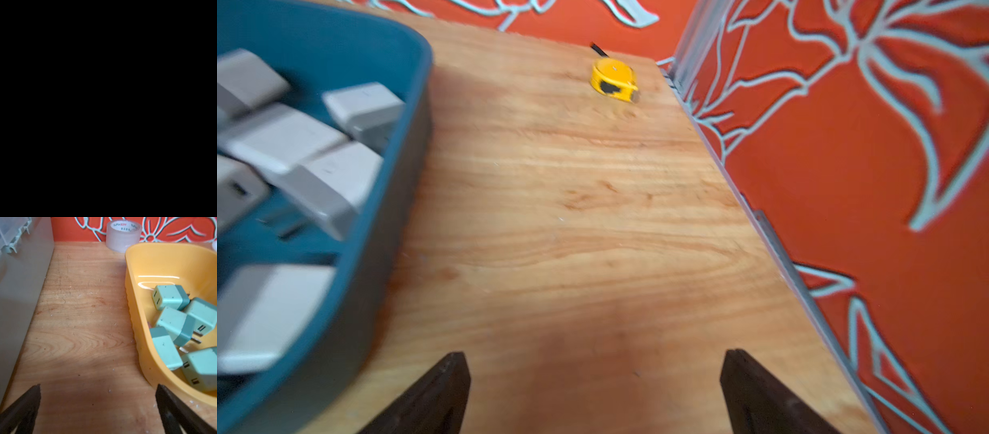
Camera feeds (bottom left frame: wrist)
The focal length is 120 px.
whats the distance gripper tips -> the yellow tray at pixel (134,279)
The yellow tray at pixel (134,279) is 13.4 centimeters away.
